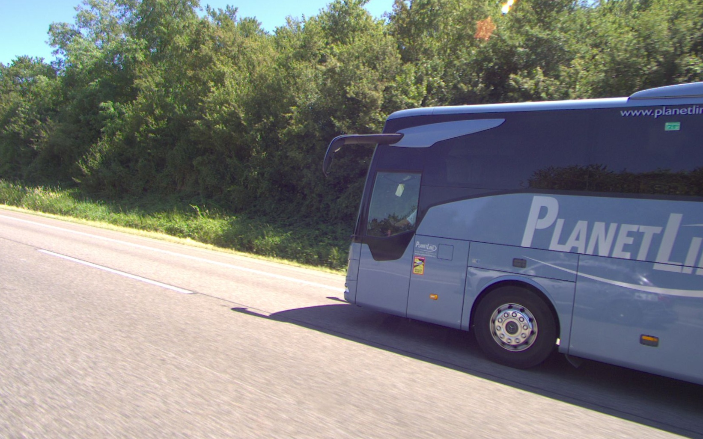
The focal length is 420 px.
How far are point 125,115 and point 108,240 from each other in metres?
22.4

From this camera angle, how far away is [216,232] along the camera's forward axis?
69.8ft

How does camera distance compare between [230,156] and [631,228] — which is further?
[230,156]

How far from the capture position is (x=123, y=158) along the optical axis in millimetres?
32069

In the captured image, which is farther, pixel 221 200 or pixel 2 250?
pixel 221 200

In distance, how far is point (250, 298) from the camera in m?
8.07

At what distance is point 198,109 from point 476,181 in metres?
24.8

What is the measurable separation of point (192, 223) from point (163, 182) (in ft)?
31.4

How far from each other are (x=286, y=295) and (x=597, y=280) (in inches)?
229

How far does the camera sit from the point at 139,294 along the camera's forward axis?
7.18m

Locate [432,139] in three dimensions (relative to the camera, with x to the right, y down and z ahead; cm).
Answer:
(117, -110, 607)

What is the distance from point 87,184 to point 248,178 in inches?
612

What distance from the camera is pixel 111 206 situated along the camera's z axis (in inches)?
1150

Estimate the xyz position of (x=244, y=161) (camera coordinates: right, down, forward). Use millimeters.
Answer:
(-6665, -3454, 26628)

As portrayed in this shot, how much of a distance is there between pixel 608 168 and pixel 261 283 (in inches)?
296

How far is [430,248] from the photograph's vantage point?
19.6ft

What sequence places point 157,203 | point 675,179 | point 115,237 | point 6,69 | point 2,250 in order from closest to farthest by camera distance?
point 675,179 → point 2,250 → point 115,237 → point 157,203 → point 6,69

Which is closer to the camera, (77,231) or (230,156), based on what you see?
(77,231)

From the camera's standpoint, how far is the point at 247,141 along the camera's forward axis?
79.6 ft

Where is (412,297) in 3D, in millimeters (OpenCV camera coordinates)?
(886, 1098, 6109)

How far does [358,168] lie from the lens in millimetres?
20951

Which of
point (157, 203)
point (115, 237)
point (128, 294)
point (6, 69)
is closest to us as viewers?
point (128, 294)

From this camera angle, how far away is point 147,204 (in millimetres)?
28809
